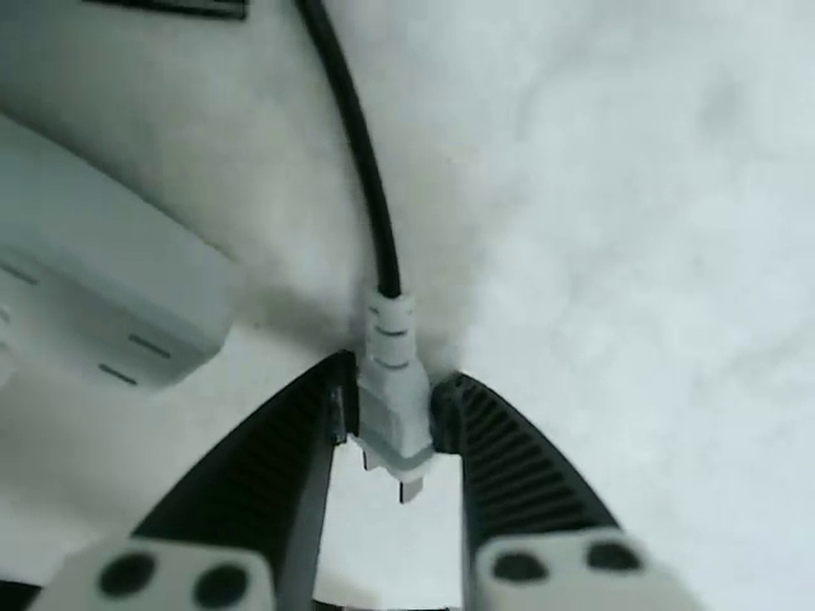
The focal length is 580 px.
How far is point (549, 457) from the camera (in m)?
0.100
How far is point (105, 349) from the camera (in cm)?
9.8
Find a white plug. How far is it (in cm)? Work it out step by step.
Pixel: (395, 439)
Opposite edges: (359, 399), (429, 395)
Span in the image = sqrt((429 - 359)^2 + (399 - 395)^2) = 70 px
Physical span: about 1.5 cm
Depth = focal length * physical span / span in the image = 580 * 1.5 / 70 = 12.4 cm
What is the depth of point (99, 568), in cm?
7.2
